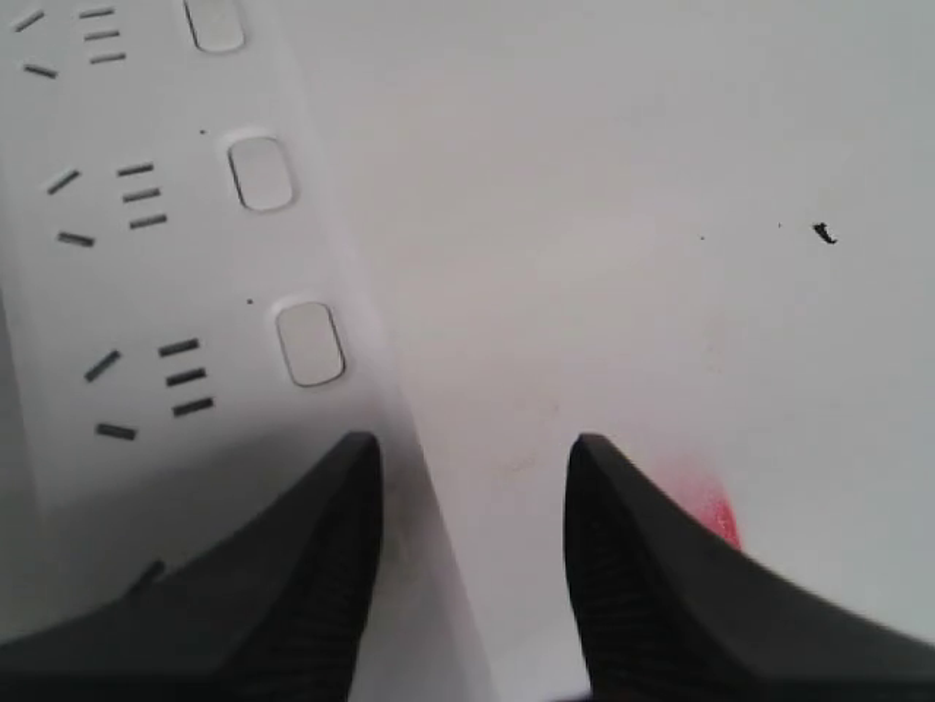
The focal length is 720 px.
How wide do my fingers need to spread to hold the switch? Just about 1.2 cm.
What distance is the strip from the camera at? Roughly 15.1 cm.
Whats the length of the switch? It's 1.9 cm long.
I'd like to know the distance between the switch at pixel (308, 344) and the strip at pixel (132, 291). About 3.8 cm.
